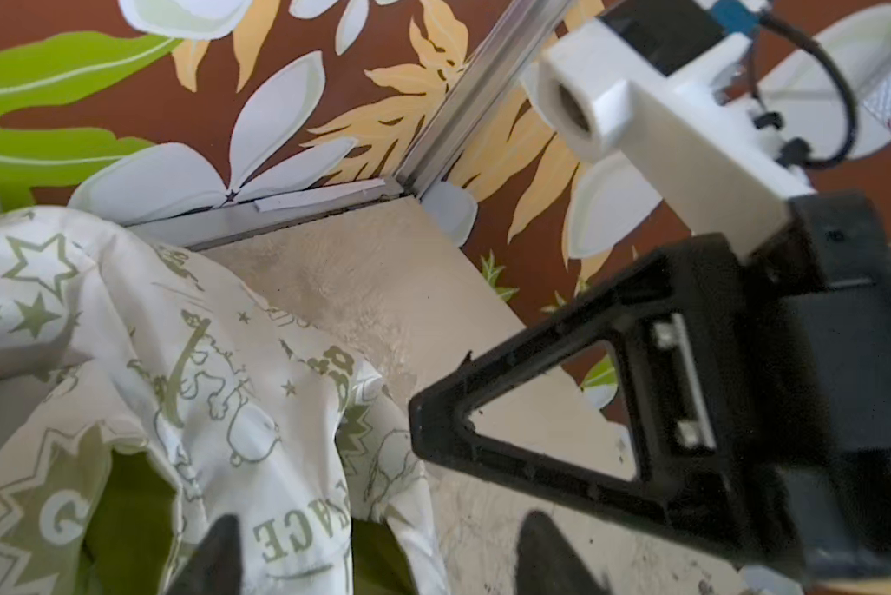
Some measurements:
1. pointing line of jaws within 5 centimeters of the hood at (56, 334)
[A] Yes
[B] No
[B] No
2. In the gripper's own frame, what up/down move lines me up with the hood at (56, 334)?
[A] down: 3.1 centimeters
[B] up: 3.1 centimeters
[A] down: 3.1 centimeters
